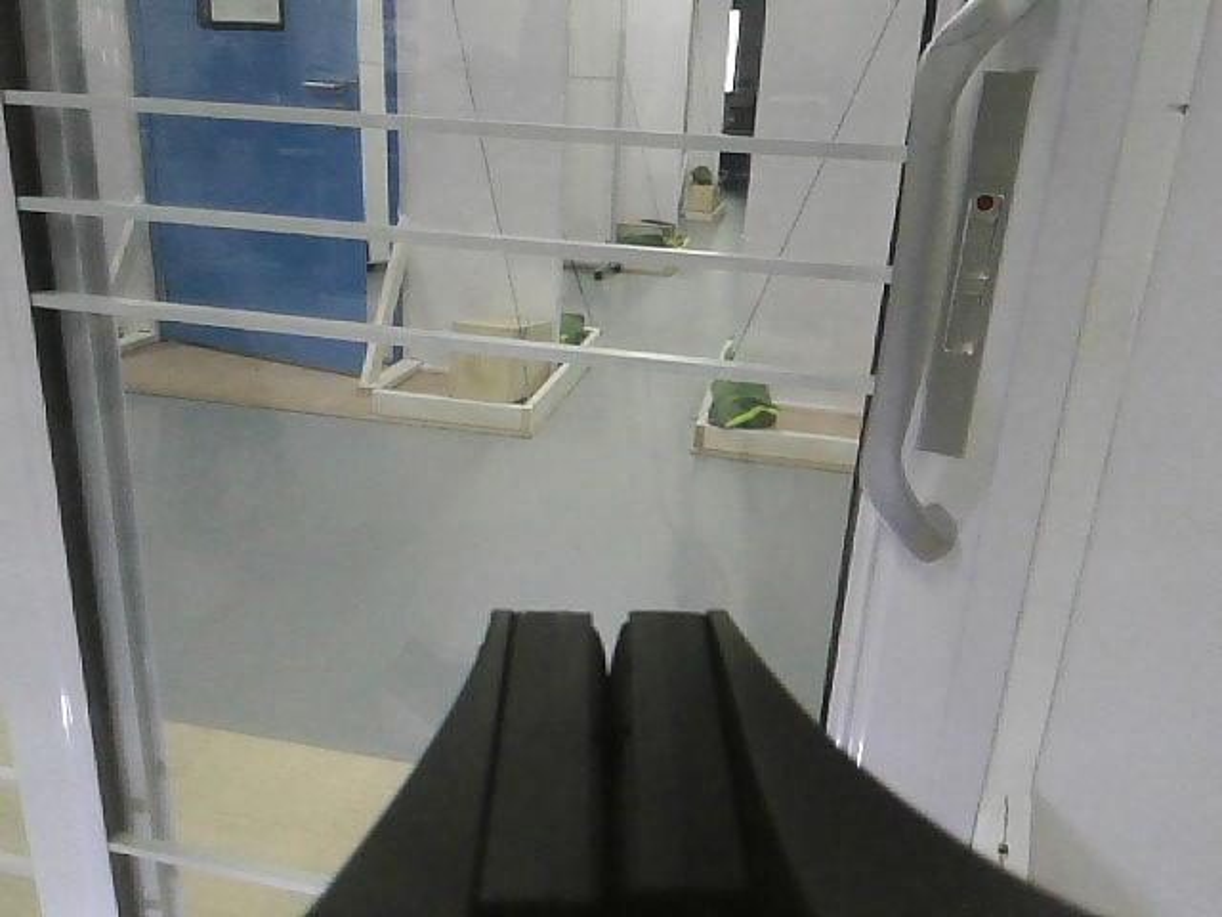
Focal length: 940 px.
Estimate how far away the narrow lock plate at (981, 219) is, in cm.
51.5
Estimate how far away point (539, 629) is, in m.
0.11
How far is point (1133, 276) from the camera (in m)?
0.52
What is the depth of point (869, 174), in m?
0.54
